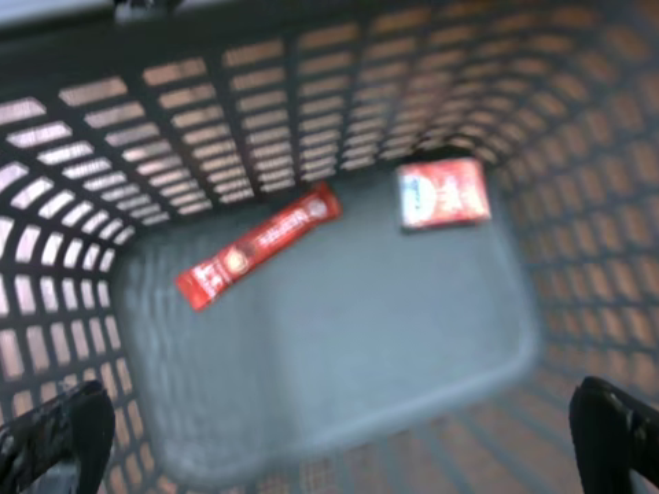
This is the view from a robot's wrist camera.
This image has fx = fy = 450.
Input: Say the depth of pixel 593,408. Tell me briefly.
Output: The estimated depth of pixel 593,408 from the camera is 0.082m.
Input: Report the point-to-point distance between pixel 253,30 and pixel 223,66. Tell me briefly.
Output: The direct distance between pixel 253,30 and pixel 223,66 works out to 0.026m.
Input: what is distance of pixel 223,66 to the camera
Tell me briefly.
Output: The depth of pixel 223,66 is 0.210m.
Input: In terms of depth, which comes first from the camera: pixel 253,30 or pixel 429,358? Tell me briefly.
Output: In the depth comparison of pixel 253,30 and pixel 429,358, the closer one is pixel 253,30.
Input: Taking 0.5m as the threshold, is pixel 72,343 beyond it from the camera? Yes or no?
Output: No
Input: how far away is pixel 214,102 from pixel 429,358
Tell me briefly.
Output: distance from pixel 429,358 to pixel 214,102 is roughly 0.279m
